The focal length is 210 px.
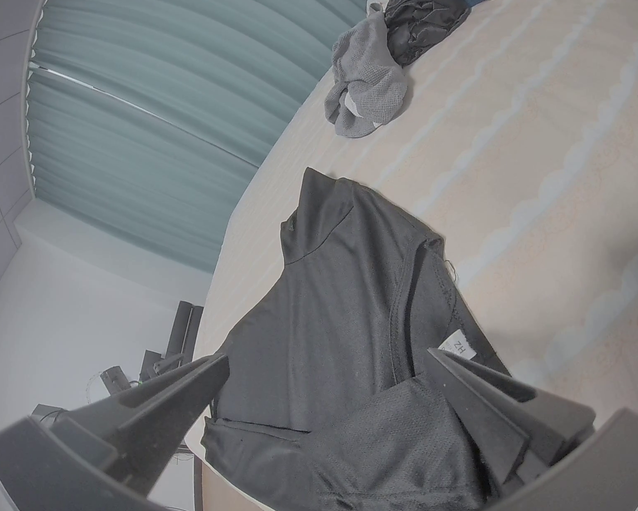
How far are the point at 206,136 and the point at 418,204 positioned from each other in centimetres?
176.1

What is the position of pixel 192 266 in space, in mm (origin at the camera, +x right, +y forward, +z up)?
(-1578, 2459, -148)

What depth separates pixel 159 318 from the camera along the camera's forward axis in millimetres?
2001

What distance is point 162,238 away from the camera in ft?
6.76

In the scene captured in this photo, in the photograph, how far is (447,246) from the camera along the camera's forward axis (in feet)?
0.49

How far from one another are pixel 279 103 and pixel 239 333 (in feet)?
4.84

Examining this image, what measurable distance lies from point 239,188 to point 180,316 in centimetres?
151.9

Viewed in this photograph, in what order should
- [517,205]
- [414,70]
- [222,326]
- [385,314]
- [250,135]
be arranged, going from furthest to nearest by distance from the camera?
[250,135] → [222,326] → [414,70] → [385,314] → [517,205]

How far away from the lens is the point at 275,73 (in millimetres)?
1119

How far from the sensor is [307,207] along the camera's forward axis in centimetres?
32.3

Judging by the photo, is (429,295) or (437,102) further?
(437,102)

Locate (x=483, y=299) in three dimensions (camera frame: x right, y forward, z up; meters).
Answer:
(0.106, 0.116, -0.029)

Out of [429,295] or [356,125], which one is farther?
[356,125]

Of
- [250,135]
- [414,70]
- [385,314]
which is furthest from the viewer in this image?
[250,135]

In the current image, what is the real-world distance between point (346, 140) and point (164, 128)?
1730mm

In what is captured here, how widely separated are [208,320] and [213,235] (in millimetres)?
1506

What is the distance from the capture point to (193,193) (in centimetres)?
174.9

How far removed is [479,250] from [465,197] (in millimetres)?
48

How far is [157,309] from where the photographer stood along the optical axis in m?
2.02

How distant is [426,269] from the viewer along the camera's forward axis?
156 millimetres

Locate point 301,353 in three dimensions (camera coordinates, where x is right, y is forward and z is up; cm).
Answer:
(-2.1, 24.6, -11.8)

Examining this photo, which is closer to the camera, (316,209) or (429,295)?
(429,295)

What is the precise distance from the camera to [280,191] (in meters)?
0.61
